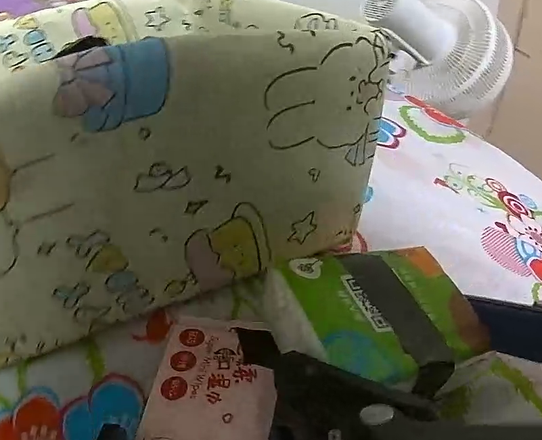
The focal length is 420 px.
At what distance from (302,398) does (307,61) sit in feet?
0.305

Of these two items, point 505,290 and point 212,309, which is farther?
point 505,290

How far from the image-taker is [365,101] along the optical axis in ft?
0.454

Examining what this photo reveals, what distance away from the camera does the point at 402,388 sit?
0.109 m

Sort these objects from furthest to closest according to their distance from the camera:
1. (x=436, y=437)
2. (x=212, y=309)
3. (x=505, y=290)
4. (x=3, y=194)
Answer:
(x=505, y=290) → (x=212, y=309) → (x=3, y=194) → (x=436, y=437)

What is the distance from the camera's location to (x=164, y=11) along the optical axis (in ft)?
0.727

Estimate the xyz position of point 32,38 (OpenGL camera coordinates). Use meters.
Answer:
(-0.119, 0.108, -0.186)

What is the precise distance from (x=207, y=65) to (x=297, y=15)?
3.36 inches

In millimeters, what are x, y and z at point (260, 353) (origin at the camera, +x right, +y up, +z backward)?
(-3, -44, -132)

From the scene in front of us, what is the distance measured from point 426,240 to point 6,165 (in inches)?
7.51

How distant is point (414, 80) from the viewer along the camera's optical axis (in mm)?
728

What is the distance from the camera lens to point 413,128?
32.6cm

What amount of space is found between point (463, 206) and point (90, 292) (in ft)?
0.716

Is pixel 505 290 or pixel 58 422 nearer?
pixel 58 422

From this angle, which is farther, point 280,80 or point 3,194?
point 280,80

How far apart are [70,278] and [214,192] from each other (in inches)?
1.98

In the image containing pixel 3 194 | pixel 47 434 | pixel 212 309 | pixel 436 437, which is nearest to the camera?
pixel 436 437

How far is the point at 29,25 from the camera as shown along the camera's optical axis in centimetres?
18.2

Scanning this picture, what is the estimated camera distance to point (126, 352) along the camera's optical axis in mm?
136

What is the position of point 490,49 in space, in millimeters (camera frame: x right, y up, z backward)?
(388, 320, -613)

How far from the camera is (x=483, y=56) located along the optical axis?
622mm

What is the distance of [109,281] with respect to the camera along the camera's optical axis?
0.123 m

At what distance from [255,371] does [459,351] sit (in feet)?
0.223
